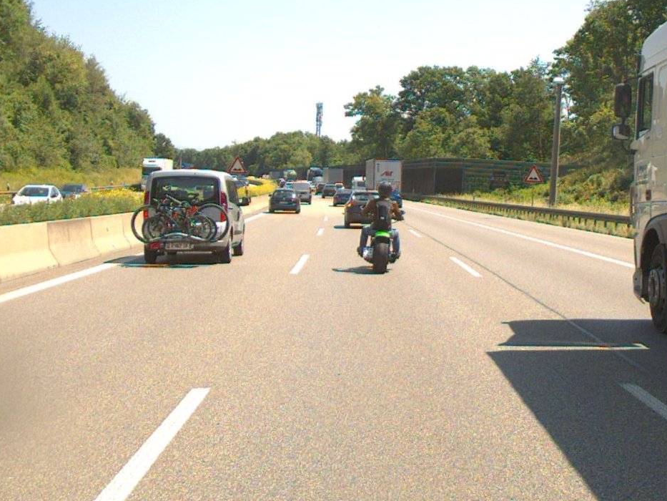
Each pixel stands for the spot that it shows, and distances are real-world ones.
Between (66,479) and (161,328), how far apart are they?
6.72m

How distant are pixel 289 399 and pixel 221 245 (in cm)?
1426

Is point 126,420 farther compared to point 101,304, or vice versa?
point 101,304

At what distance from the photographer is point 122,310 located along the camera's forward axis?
14.6 m

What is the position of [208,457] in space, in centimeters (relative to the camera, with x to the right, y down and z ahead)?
(-71, 112, 670)

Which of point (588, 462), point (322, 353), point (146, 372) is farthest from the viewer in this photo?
point (322, 353)

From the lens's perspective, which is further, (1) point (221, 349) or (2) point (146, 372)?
(1) point (221, 349)

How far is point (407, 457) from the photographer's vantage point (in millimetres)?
6812

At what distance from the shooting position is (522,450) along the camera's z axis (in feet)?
22.7

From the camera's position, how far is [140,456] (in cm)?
669

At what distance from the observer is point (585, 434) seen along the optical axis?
24.1ft

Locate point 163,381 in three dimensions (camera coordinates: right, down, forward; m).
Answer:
(-1.34, 0.98, 9.28)

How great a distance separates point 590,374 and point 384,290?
8.05 metres

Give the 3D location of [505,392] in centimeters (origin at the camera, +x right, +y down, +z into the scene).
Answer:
(133, 104, 891)

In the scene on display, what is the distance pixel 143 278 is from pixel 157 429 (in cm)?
1265

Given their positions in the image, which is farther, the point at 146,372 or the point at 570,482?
the point at 146,372

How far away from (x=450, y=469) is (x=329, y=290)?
11193mm

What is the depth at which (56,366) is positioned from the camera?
33.2ft

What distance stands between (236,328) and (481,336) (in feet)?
8.85

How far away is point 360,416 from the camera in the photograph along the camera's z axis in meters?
7.83

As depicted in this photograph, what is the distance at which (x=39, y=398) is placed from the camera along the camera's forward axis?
8572mm

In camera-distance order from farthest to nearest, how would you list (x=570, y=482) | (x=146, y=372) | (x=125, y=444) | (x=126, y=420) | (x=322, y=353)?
1. (x=322, y=353)
2. (x=146, y=372)
3. (x=126, y=420)
4. (x=125, y=444)
5. (x=570, y=482)

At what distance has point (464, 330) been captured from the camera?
12814mm
